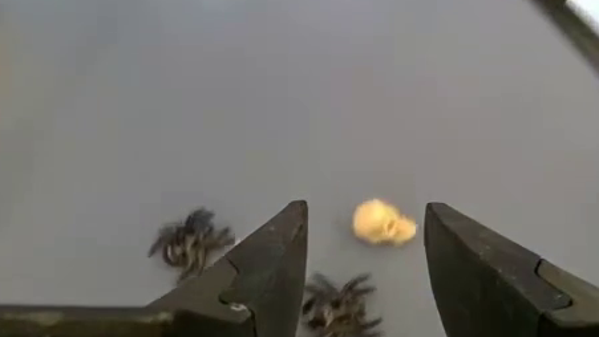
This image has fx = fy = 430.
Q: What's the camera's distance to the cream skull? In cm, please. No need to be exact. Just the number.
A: 17
